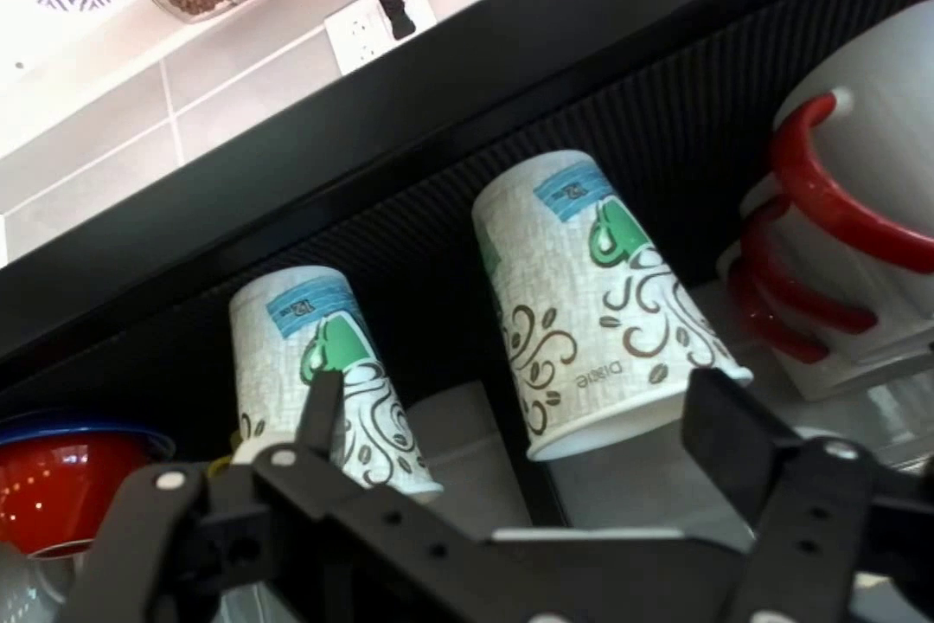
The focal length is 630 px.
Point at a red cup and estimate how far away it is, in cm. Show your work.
Location: (42, 485)
Edge pixels: (33, 438), (50, 557)
Span in pixels = √((50 − 33)² + (557 − 438)²) = 120 px
True span ≈ 6.8 cm
Distance = focal length × true span ÷ span in pixels = 630 × 6.8 ÷ 120 = 35.7 cm
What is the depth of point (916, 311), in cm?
27.9
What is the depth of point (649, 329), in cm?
22.2
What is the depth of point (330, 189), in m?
0.248
